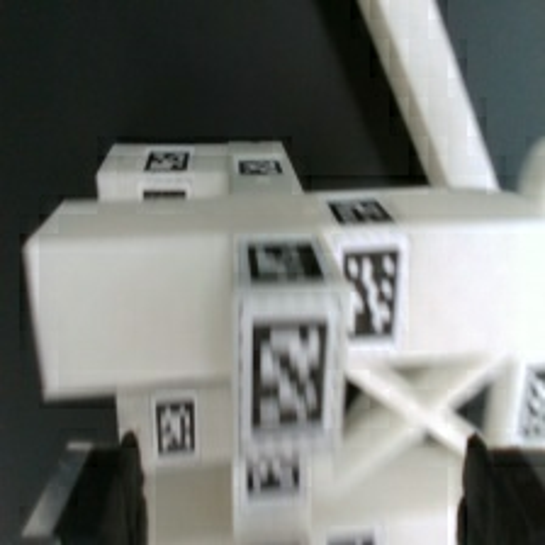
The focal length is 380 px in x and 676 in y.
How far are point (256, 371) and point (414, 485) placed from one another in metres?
0.126

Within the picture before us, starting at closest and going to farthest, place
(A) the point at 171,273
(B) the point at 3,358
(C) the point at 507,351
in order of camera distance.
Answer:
(A) the point at 171,273 → (C) the point at 507,351 → (B) the point at 3,358

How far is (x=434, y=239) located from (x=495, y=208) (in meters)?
0.031

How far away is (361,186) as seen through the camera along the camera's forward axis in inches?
8.68

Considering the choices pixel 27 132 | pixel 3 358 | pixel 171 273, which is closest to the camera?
pixel 171 273

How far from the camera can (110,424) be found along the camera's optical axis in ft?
0.762

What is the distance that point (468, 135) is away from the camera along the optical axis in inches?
7.59

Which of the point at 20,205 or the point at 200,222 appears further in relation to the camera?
the point at 20,205

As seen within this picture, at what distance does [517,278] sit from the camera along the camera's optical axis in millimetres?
137

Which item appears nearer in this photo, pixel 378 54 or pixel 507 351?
pixel 507 351

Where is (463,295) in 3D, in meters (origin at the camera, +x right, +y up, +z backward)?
(0.065, -0.005, -0.135)

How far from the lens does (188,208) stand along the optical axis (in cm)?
13.4

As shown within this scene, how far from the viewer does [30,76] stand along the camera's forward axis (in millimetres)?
190

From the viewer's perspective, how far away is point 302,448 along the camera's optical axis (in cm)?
10.9

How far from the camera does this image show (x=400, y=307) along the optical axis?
0.132 meters

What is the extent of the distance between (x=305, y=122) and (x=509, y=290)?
110 mm

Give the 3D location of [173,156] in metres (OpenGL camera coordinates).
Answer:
(-0.051, 0.031, -0.191)

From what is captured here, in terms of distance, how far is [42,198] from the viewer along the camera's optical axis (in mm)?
202

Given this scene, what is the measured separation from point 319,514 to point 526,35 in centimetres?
18.5

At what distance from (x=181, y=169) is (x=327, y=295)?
106mm

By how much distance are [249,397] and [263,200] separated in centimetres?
5.2

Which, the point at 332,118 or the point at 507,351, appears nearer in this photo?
the point at 507,351

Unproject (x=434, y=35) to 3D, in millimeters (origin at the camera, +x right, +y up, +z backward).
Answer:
(74, 61, -180)
